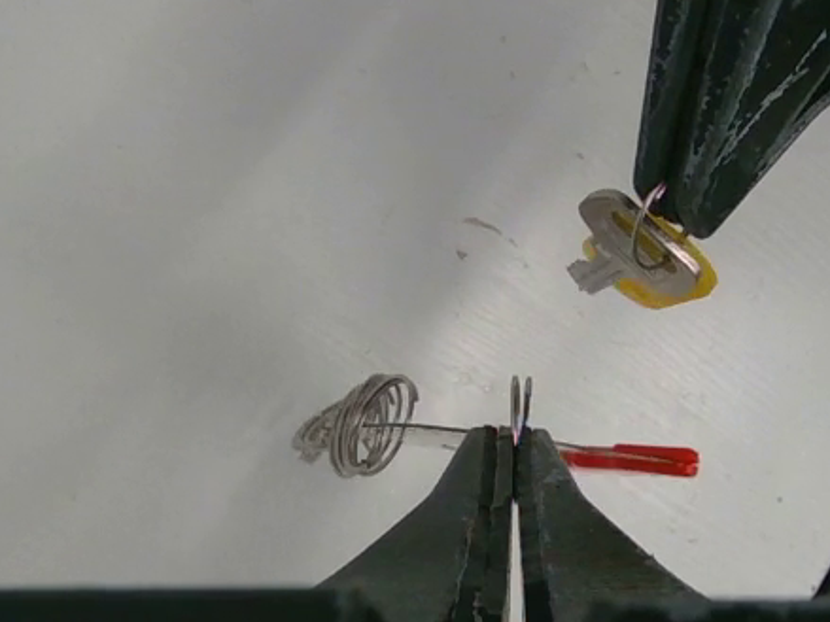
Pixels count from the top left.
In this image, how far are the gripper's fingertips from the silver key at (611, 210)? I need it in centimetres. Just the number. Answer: 4.5
